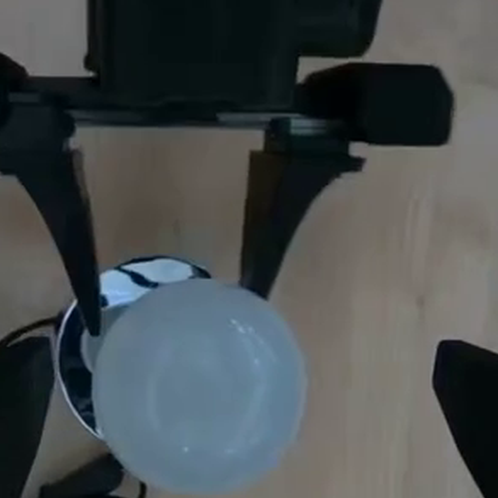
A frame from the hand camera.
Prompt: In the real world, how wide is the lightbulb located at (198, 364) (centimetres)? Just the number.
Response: 5.6

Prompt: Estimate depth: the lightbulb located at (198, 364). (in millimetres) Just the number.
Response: 141

